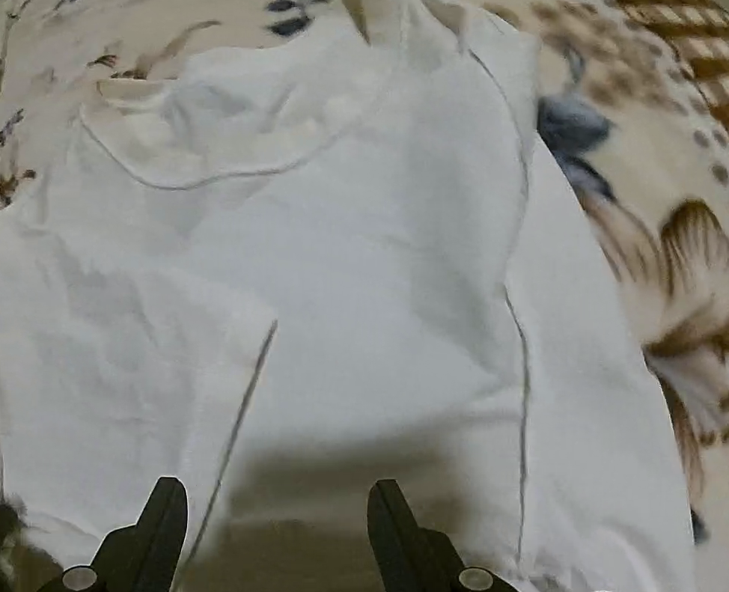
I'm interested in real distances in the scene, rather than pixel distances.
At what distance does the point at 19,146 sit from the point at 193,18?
0.635 feet

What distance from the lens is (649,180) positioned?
0.20m

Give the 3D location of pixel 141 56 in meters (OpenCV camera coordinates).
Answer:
(-0.172, -0.212, 0.323)

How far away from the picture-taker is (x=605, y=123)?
0.691 feet

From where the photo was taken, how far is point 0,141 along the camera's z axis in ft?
1.09

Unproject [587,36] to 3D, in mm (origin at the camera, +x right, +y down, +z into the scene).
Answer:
(140, -159, 225)

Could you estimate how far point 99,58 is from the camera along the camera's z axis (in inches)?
13.19

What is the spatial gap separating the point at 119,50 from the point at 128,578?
1.383 feet

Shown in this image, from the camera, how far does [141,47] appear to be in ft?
1.07

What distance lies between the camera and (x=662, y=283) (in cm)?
18.8

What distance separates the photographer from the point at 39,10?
0.40 meters

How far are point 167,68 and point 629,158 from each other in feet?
1.05

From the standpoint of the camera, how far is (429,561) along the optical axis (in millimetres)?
74
